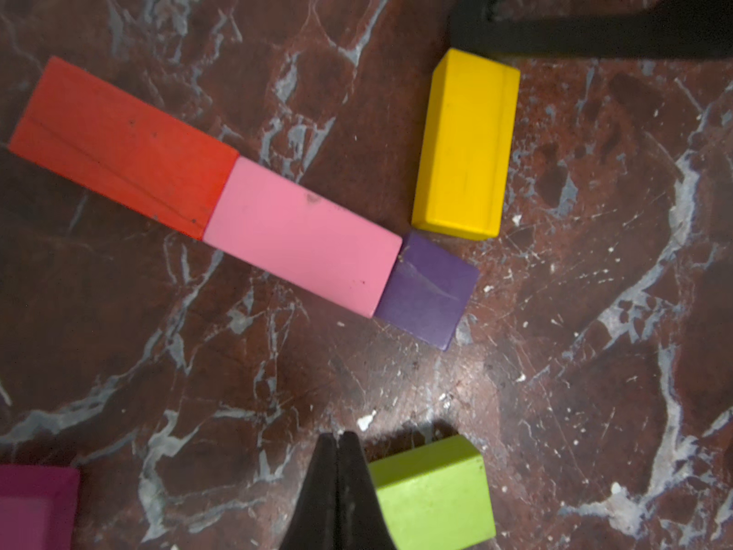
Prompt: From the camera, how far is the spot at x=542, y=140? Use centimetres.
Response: about 13.9 centimetres

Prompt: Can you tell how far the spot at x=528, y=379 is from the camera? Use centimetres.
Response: about 13.7 centimetres

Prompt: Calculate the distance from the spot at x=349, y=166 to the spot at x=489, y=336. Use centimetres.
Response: about 8.6 centimetres

